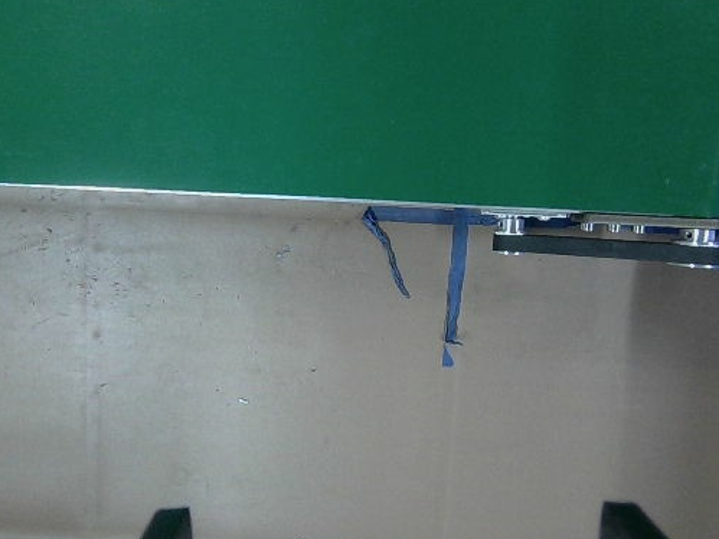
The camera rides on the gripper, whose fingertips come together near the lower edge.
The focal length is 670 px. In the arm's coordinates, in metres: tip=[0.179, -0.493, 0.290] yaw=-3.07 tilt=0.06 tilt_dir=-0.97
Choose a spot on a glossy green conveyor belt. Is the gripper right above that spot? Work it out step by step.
Glossy green conveyor belt: pixel (552, 71)
Spot straight below the gripper: (376, 339)
Gap right in the picture ≈ 0.097 m
Gap up in the picture ≈ 0.156 m
Picture right, in the arm's axes = (cos(yaw), sin(yaw)) = (cos(-3.07), sin(-3.07)) = (-0.997, -0.072)
Picture up, in the arm's axes = (-sin(yaw), cos(yaw)) = (0.072, -0.997)
Move = gap right × picture right + gap up × picture up = 0.097 × (-0.997, -0.072) + 0.156 × (0.072, -0.997) = (-0.085, -0.163) m
Goal = tip + move = (0.179, -0.493) + (-0.085, -0.163) = (0.094, -0.656) m
Length of the move = √((-0.085)² + (-0.163)²) = 0.184 m
Lined up (within 0.02 m)? 0.184 ≥ 0.02, so no
